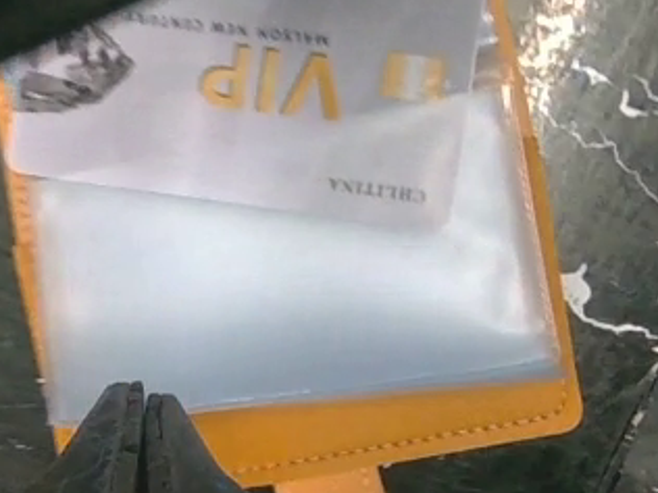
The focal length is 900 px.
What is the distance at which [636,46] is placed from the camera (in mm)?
192

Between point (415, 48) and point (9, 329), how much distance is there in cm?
10.1

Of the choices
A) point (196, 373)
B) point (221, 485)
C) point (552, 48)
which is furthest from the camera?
point (552, 48)

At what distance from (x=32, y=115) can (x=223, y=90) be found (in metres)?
0.038

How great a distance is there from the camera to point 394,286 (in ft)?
0.580

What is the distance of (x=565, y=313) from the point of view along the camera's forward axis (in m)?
0.183

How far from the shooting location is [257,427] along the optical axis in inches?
7.01

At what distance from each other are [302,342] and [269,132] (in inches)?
1.60

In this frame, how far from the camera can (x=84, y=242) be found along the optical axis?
0.171 metres

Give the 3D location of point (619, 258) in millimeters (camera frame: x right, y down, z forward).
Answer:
(57, 3, 195)

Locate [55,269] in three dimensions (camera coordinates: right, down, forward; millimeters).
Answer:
(-54, 4, 170)

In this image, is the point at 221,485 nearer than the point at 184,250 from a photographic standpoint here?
Yes

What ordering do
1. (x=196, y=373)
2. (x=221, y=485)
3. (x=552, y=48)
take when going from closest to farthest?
(x=221, y=485) → (x=196, y=373) → (x=552, y=48)

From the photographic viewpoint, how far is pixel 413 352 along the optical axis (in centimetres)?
17.7

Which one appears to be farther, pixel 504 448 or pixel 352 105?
pixel 504 448

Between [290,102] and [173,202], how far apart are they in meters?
0.029

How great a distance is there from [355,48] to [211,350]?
63 mm

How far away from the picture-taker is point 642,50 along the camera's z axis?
193 millimetres

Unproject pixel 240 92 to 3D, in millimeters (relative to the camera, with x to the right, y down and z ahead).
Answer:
(-17, -29, 173)

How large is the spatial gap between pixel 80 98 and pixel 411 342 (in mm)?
79

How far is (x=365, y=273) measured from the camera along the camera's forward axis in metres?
0.176

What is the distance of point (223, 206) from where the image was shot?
17.4cm
